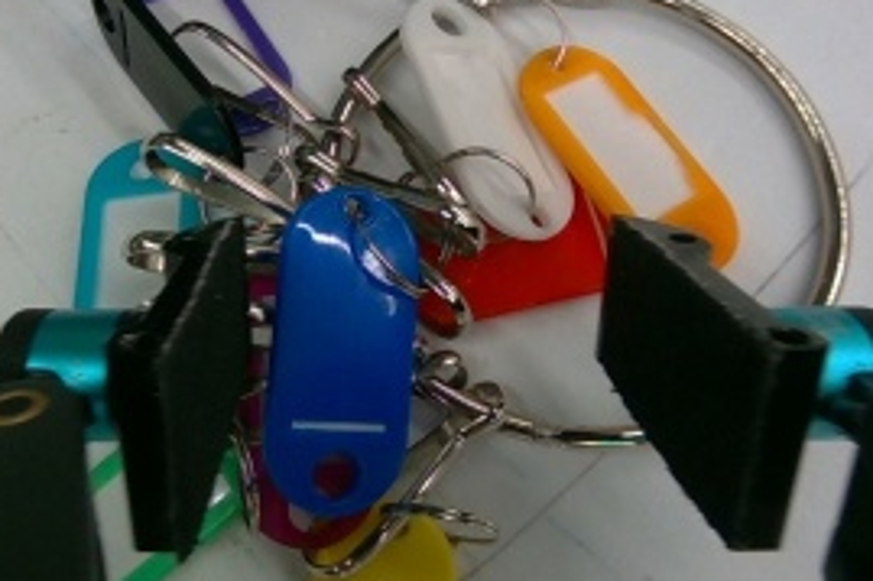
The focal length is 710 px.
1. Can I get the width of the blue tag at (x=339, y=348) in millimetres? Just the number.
20
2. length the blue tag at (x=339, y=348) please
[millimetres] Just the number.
48
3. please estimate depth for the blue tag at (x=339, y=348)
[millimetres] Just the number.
98
